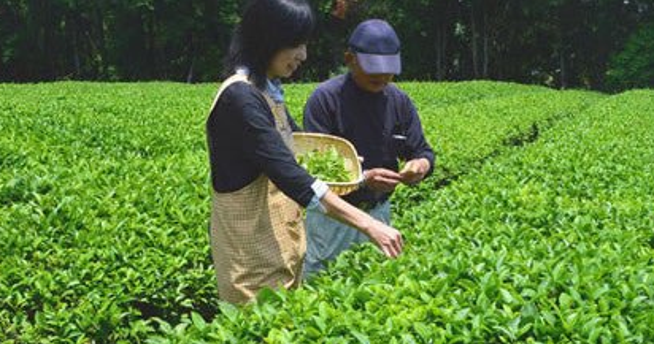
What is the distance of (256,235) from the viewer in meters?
3.02

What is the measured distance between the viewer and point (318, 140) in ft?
11.6

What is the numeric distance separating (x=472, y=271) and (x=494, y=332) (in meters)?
0.51

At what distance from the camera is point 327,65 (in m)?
49.9

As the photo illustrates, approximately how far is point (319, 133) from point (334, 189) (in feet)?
1.71

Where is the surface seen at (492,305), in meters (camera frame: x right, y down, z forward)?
(0.55, 0.44, 2.48)

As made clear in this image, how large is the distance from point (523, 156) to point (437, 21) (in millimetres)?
44152

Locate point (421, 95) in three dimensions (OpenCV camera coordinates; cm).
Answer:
(316, -254, 2508)

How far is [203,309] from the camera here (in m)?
4.44

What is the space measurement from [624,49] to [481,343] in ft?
149

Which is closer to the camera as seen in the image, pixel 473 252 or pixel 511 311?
pixel 511 311

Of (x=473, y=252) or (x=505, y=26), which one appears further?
(x=505, y=26)

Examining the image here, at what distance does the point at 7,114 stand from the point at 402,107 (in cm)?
880

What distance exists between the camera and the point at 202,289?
4291mm

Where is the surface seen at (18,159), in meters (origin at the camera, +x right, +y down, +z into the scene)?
(-2.99, -0.12, 7.49)

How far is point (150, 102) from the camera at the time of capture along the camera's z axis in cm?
1682

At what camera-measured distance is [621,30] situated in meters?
46.8

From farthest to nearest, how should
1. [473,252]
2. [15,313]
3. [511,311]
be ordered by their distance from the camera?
[15,313] > [473,252] > [511,311]

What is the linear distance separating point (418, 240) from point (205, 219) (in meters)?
1.62

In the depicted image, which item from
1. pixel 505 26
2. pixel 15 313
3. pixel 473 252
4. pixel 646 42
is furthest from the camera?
pixel 505 26

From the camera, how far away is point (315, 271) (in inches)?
158

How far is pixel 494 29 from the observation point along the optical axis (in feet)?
167

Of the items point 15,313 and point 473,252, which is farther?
point 15,313
